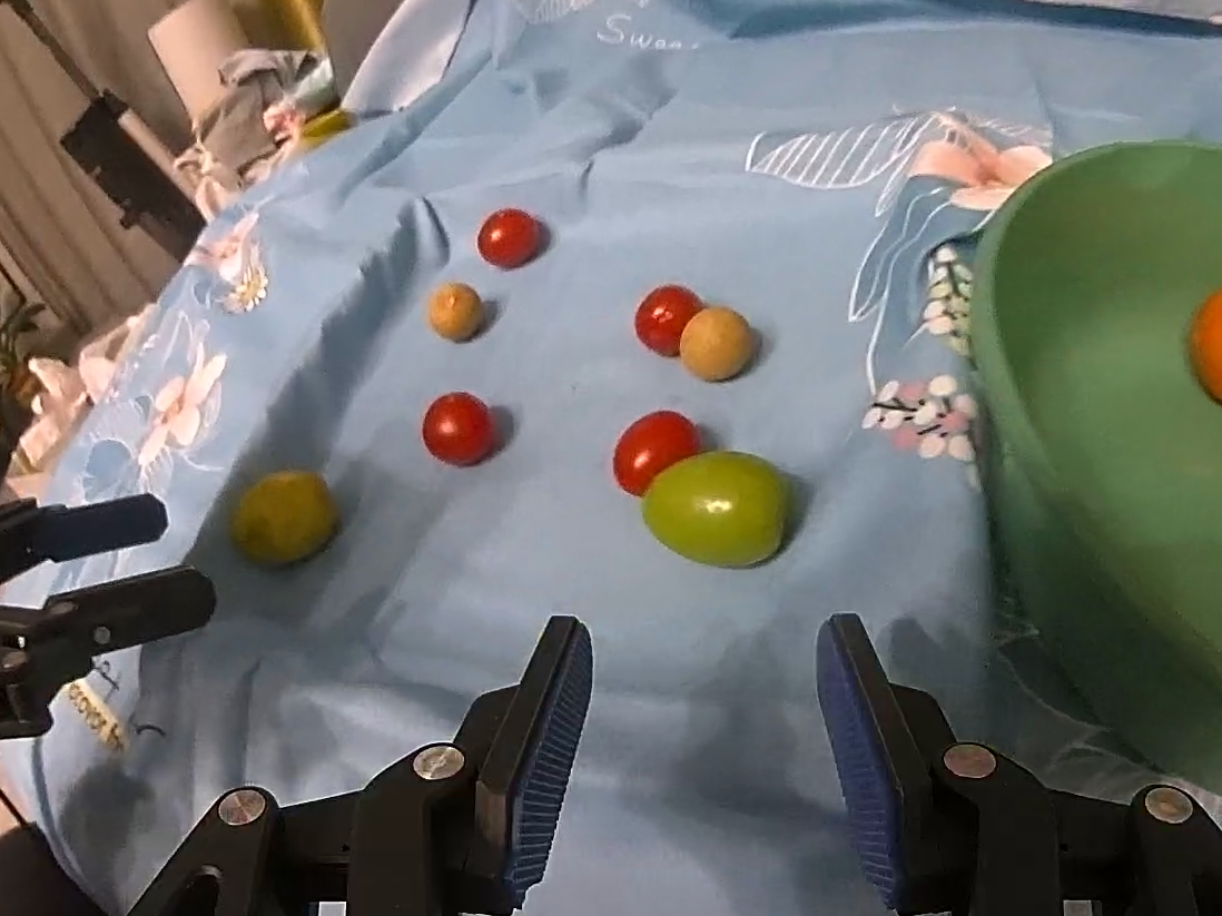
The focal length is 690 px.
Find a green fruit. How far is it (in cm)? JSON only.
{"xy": [716, 509], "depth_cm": 18.3}
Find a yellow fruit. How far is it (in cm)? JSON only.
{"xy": [283, 519], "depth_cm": 22.3}
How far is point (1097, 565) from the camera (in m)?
0.098
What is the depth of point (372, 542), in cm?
23.8
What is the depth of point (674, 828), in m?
0.143
